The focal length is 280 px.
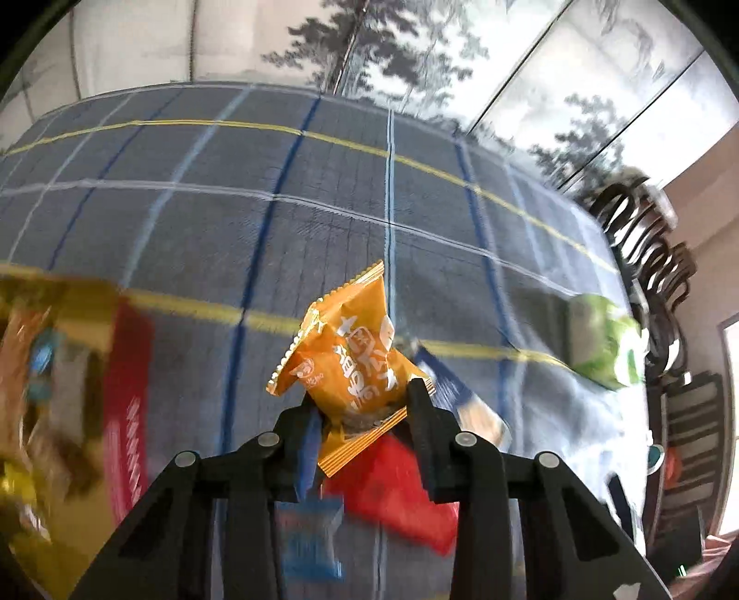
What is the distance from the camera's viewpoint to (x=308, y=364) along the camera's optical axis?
9.5 centimetres

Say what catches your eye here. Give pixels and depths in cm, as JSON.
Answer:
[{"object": "orange snack packet", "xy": [351, 356], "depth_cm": 10.3}]

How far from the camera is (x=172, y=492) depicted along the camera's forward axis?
51mm

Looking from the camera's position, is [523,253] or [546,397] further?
[523,253]

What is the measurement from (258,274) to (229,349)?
5.7cm

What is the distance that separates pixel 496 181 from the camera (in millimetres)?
350

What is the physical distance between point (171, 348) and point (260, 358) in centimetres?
6.2

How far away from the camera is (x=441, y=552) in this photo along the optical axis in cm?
14.9

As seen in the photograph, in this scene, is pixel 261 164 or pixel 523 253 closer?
pixel 261 164

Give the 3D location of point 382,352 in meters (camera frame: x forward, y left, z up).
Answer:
(0.108, -0.006, -0.015)

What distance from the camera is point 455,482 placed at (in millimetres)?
65

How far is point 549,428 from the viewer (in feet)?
0.72

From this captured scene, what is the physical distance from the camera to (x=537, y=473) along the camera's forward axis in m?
0.06

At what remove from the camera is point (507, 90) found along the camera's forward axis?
24.28 inches

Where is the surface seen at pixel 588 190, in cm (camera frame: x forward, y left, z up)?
(90.0, -98.5, 55.1)

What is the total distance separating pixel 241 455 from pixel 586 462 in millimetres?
357

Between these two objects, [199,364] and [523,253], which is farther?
[523,253]

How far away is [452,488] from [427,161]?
1.116ft
